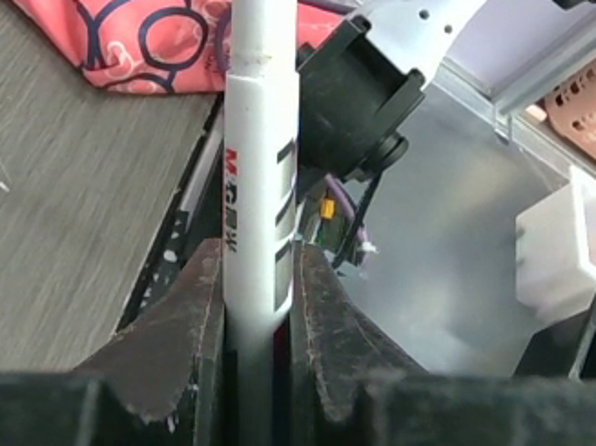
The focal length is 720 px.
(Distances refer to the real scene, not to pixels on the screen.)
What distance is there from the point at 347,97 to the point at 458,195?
0.944ft

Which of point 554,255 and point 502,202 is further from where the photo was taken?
point 502,202

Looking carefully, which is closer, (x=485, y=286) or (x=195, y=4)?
(x=195, y=4)

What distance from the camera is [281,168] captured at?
9.6 cm

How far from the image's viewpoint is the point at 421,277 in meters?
0.589

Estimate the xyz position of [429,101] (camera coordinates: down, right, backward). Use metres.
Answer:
(-0.124, 0.132, -0.725)

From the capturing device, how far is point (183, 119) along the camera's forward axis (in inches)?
20.53

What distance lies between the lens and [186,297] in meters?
0.109

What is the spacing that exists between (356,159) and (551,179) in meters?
0.442

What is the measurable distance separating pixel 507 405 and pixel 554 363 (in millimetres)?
547

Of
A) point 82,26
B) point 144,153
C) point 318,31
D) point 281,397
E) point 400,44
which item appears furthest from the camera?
point 318,31

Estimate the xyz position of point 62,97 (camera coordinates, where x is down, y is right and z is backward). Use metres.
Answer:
(-0.084, -0.158, -0.467)

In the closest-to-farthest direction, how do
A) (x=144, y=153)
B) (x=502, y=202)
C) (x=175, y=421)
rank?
(x=175, y=421)
(x=144, y=153)
(x=502, y=202)

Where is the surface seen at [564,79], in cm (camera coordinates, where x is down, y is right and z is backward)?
(-15.4, 28.3, -76.6)

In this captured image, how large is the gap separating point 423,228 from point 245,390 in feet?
1.730

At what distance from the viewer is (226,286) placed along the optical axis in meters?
0.105

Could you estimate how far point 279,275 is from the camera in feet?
0.336

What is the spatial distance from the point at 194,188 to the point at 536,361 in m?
0.300

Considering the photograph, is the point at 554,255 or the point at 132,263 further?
the point at 554,255

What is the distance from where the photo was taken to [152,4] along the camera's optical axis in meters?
0.464

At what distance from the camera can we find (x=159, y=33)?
1.552ft

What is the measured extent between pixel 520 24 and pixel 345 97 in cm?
40.0

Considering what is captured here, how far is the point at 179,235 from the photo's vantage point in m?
0.470
